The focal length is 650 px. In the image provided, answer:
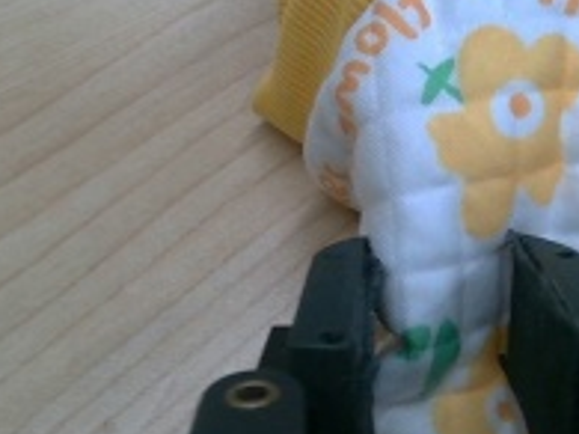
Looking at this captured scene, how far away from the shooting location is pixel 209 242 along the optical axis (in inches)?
5.47

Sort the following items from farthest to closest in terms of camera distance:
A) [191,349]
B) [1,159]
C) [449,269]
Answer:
[1,159], [191,349], [449,269]

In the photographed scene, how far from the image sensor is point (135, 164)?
0.486ft

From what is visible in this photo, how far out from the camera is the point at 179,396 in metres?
0.122

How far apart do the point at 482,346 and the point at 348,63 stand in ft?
0.164

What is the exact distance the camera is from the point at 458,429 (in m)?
0.090

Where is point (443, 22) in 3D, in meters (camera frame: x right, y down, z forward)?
(0.025, -0.031, 0.101)

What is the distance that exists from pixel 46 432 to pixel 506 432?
8.0 centimetres

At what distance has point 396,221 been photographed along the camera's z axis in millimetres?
90

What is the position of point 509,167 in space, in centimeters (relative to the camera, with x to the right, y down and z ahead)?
(3.4, -0.8, 9.6)

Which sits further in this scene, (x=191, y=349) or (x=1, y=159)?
(x=1, y=159)

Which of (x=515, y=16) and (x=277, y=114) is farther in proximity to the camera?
(x=277, y=114)

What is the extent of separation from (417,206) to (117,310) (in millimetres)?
67

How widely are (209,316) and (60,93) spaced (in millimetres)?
65

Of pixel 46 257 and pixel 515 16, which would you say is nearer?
pixel 515 16

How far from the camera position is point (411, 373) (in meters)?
0.091

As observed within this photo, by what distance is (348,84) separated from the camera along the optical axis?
0.105 m

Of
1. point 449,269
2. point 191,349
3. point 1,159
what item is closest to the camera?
point 449,269

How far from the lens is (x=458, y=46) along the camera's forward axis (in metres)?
0.100

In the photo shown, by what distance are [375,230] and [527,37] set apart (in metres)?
0.040

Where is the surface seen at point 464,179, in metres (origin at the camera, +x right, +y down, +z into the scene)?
(0.027, -0.006, 0.096)

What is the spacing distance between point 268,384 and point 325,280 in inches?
0.70

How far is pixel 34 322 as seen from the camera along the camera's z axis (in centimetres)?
12.9
